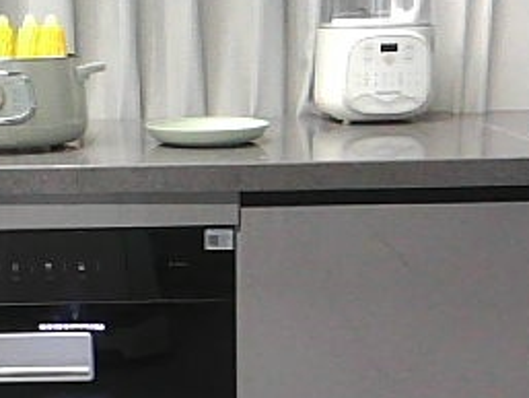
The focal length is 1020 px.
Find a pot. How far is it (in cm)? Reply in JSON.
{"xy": [3, 102], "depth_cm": 147.2}
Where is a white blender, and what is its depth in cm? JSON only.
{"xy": [373, 34], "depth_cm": 176.9}
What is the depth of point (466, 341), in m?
1.507
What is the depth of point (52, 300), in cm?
148.1
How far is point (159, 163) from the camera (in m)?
1.425
